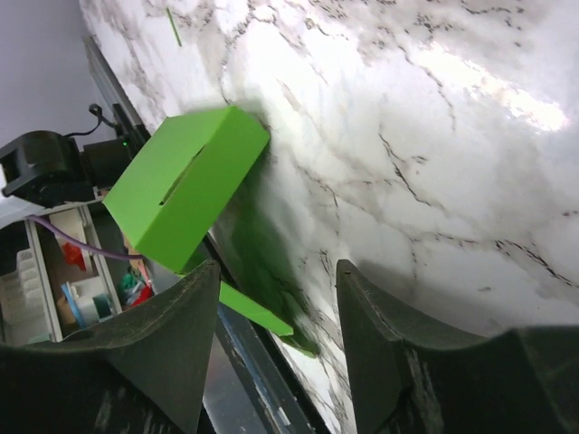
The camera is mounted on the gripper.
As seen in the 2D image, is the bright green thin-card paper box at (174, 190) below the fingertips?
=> No.
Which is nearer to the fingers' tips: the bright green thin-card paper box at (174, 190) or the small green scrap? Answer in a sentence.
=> In the comparison of the bright green thin-card paper box and the small green scrap, the gripper's nearest is the bright green thin-card paper box.
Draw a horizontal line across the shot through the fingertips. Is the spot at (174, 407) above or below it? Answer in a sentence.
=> In the shot, the spot at (174, 407) is below the fingertips.
